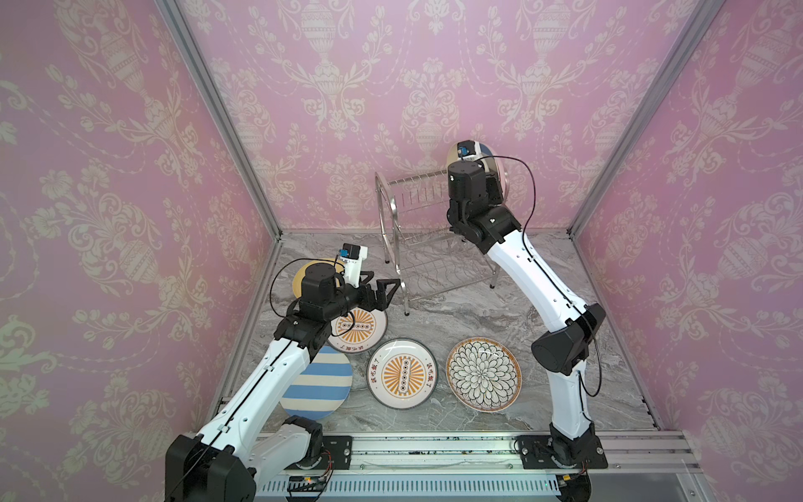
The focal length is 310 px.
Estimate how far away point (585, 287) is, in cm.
107.0
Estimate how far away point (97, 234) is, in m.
0.56
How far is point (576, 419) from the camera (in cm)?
61.7
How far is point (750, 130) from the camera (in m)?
0.63
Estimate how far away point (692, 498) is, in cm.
70.0
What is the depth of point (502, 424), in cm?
79.5
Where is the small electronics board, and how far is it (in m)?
(296, 482), 0.746 m
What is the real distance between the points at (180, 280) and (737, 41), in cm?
135.8
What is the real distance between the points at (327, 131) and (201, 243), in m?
0.48
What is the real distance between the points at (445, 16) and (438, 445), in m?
1.04
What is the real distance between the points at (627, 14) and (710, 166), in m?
0.40
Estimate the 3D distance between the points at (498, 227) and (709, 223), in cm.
56.0
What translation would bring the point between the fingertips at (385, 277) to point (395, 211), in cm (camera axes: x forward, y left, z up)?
-0.5, -2.5, 16.3
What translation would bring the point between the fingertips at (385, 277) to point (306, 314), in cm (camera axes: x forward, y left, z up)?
-16.2, 14.0, -6.3
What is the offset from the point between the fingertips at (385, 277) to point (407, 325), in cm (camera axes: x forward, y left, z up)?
21.5, -5.5, -16.3
